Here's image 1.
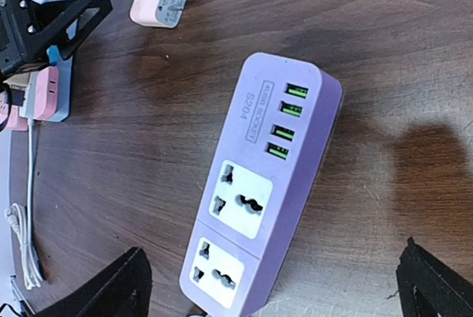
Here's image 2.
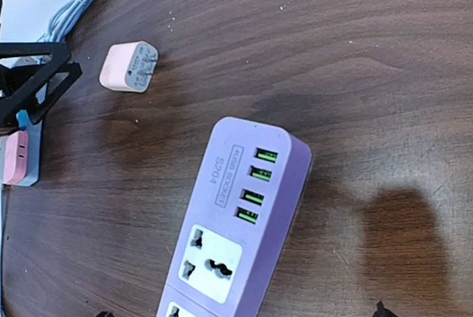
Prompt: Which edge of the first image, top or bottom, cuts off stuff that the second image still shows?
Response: top

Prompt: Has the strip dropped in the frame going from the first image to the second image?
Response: yes

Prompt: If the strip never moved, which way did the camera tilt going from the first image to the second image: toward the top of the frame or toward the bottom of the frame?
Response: toward the top of the frame

